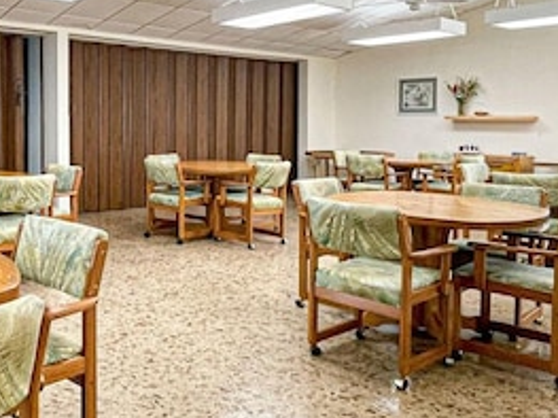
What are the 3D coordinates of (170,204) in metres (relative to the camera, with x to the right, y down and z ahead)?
(-1.10, -0.04, 7.45)

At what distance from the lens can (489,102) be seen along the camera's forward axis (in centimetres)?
1102

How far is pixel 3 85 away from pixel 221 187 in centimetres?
296

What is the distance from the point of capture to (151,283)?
5515 mm

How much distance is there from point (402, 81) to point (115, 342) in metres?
8.69

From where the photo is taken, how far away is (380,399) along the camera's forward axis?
11.1 ft

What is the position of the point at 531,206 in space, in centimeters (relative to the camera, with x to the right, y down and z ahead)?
(137, 1, 451)

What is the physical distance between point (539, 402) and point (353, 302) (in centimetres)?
91

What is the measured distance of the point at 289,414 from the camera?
3122 millimetres

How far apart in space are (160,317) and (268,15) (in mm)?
3911

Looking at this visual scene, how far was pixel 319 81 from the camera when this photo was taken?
40.6ft

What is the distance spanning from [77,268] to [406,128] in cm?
983

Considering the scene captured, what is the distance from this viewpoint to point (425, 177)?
9310mm

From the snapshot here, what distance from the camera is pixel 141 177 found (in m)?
10.2

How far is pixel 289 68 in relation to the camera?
40.4 feet

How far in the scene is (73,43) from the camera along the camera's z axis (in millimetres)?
9178

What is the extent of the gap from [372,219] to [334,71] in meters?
9.36

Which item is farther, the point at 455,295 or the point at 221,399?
the point at 455,295

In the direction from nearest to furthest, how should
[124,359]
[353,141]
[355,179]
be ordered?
[124,359] < [355,179] < [353,141]

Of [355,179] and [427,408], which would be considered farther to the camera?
[355,179]

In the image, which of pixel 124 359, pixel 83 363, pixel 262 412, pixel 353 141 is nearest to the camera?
pixel 83 363

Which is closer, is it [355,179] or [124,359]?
[124,359]

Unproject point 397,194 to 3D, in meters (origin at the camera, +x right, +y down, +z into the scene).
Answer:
(0.71, -0.08, 4.89)
